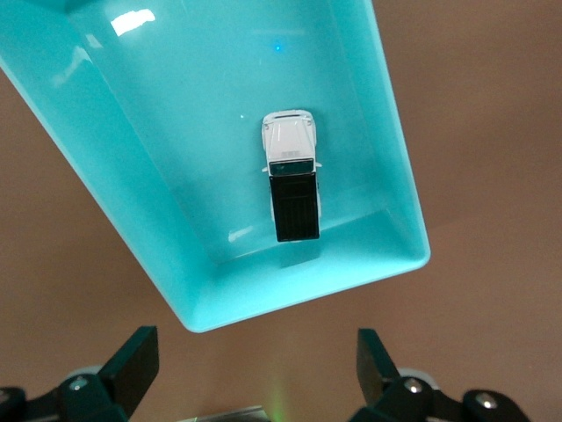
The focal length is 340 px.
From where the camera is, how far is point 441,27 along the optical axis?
0.300 metres

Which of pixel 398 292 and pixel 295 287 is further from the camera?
pixel 398 292

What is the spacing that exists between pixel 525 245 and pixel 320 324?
0.273 meters

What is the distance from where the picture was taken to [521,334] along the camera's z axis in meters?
0.472

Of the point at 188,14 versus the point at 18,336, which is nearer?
the point at 188,14

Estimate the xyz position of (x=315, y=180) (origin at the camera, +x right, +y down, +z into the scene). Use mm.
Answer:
(30, -29, 313)

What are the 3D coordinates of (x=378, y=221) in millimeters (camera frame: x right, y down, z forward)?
(107, 11, 381)

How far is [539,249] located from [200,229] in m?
0.407

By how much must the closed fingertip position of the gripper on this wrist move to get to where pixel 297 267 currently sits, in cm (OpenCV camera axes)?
(2.6, -0.1, 19.7)

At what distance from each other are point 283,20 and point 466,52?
0.170m

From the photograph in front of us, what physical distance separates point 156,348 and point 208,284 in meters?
0.233

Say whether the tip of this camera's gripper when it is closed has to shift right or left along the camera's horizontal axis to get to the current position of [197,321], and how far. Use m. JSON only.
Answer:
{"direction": "left", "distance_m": 0.075}

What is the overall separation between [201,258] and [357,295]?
20.4 cm

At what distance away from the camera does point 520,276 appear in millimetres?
426

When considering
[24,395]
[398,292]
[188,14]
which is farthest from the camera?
[398,292]

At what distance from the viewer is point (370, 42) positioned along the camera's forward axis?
0.773 ft

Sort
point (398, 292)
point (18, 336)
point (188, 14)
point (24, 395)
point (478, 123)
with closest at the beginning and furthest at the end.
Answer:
point (24, 395) < point (188, 14) < point (478, 123) < point (398, 292) < point (18, 336)

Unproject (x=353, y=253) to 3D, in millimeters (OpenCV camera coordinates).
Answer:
(72, 42, 350)

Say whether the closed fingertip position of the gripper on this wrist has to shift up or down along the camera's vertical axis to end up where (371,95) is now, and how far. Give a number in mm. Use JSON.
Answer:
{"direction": "up", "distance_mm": 157}

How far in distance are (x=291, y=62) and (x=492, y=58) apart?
0.609ft

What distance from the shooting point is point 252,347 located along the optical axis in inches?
19.01

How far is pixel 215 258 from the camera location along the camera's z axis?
0.412 meters

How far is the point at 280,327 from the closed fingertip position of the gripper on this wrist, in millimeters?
317

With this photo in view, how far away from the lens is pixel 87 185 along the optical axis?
26.2 centimetres

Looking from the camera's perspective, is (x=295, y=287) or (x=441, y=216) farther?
(x=441, y=216)

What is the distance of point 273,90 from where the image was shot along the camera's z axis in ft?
1.071

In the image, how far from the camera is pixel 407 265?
0.307 metres
